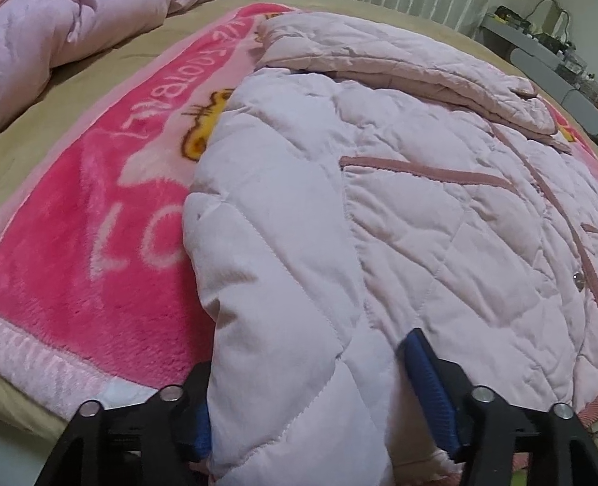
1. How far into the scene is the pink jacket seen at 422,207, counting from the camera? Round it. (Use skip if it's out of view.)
0.16 meters
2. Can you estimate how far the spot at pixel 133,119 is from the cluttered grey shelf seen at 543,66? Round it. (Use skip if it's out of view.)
2.56 meters
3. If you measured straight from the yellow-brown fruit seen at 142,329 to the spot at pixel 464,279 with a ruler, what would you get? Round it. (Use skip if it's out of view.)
skip
